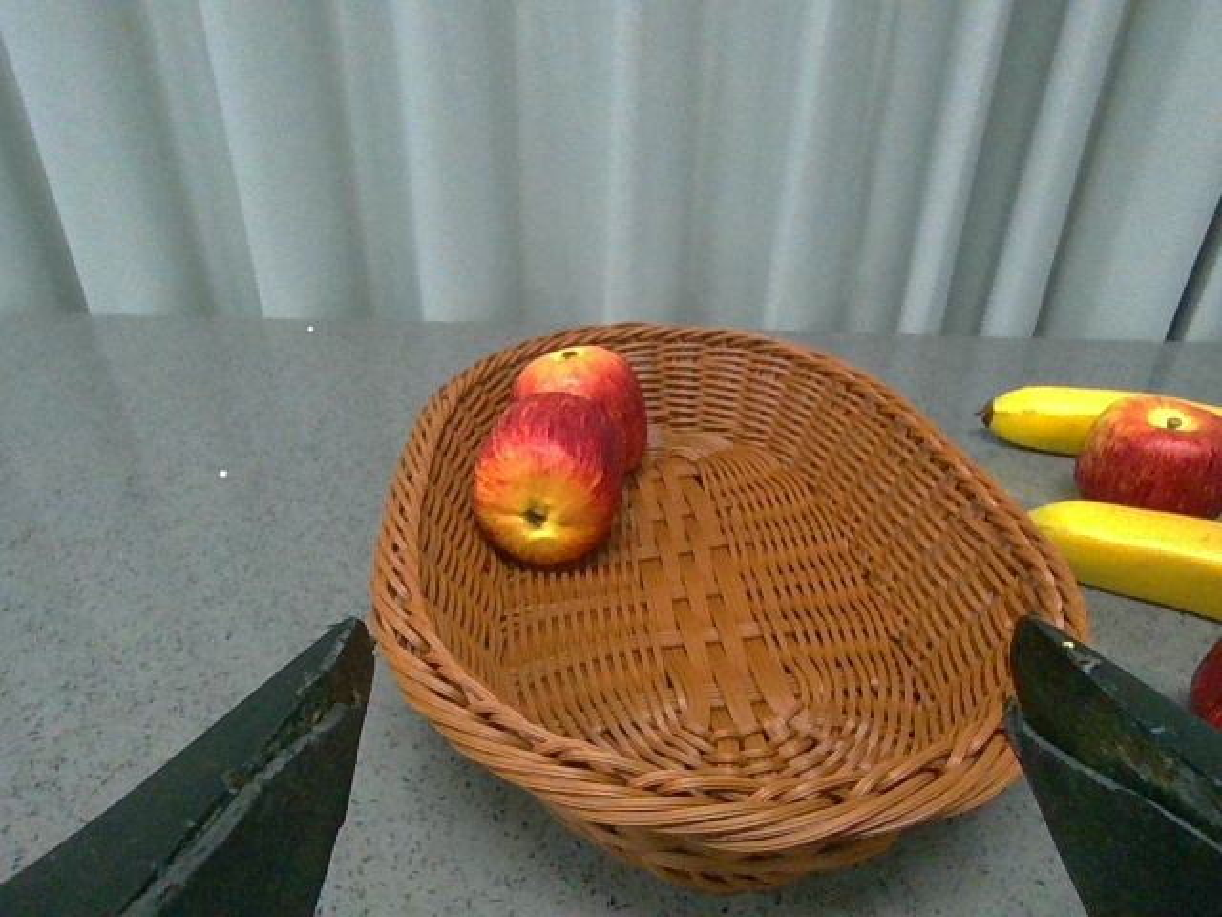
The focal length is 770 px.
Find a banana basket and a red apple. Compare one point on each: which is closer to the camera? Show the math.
Banana basket: pixel (760, 686), depth ≈ 28.5 cm
Red apple: pixel (587, 371), depth ≈ 37.2 cm
Comparison: 28.5 < 37.2
Answer: banana basket
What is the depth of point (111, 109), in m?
0.602
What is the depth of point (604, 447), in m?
0.327
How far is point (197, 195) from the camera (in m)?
0.663
